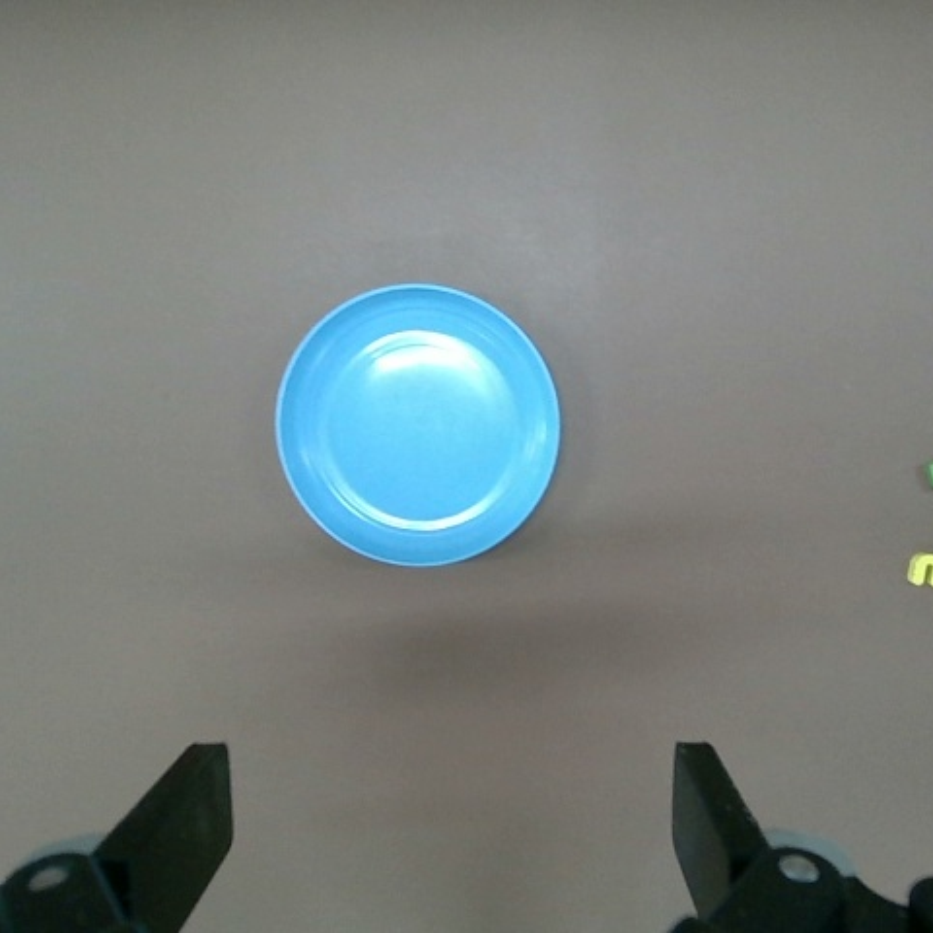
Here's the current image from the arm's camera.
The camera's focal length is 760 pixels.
To fit around the blue plate near (418, 422), the fingers should spread 7.9 inches.
The distance between the lens and the blue plate near (418, 422) is 21.4 inches.
